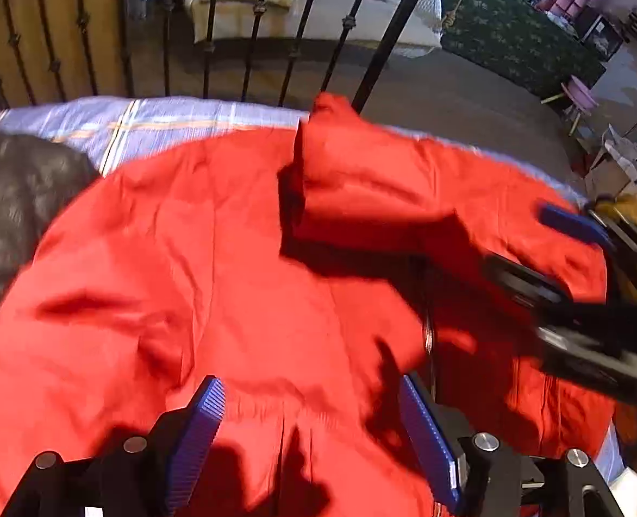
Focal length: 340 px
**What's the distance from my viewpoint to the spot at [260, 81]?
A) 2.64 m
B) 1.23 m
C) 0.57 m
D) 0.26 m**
B) 1.23 m

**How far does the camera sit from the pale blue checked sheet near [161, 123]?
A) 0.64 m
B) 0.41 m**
B) 0.41 m

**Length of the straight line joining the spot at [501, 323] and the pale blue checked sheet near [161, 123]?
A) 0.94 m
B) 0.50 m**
B) 0.50 m

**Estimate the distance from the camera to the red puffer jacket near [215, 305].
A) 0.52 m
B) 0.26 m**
B) 0.26 m

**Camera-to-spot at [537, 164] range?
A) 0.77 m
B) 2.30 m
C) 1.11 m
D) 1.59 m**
D) 1.59 m

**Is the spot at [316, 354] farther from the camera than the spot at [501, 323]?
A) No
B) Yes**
A) No

